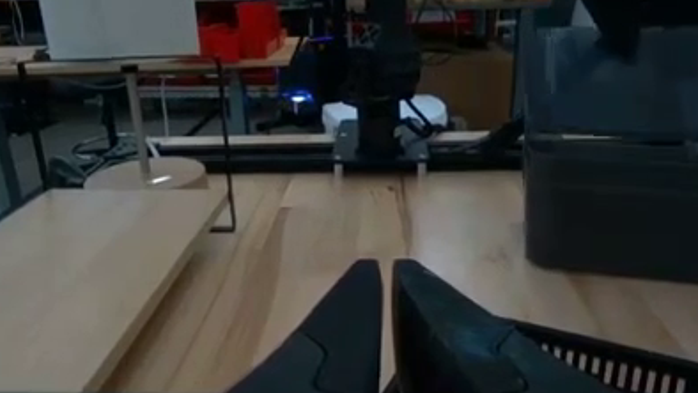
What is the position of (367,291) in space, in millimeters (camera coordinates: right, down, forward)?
(3, 15, 90)

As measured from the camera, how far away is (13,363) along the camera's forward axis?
34.6 cm

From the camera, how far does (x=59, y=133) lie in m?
3.47

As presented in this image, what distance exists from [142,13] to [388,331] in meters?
0.39

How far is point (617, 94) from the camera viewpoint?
49.0 cm

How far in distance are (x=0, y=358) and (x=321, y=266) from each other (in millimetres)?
252

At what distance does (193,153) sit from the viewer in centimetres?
80.4

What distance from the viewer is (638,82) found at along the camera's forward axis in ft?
1.59

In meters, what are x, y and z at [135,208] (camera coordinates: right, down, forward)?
(-0.210, 0.011, 0.561)

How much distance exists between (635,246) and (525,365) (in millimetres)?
468

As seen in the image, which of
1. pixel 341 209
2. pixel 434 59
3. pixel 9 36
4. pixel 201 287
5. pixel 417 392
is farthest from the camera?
pixel 9 36

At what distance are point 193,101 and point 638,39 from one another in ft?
12.28

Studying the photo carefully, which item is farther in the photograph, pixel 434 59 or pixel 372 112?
pixel 434 59

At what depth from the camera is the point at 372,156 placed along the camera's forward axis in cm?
73.1

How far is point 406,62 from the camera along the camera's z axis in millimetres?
693

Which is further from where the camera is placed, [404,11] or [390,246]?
[404,11]

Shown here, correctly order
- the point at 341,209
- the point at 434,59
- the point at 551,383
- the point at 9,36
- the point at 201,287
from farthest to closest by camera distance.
1. the point at 9,36
2. the point at 434,59
3. the point at 341,209
4. the point at 201,287
5. the point at 551,383

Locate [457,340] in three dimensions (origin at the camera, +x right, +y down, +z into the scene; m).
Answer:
(0.014, 0.019, 0.074)

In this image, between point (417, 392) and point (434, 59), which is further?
point (434, 59)

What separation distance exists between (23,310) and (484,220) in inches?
16.63

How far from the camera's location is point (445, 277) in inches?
19.40

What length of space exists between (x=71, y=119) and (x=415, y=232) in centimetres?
372.6

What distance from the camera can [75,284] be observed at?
0.43 meters
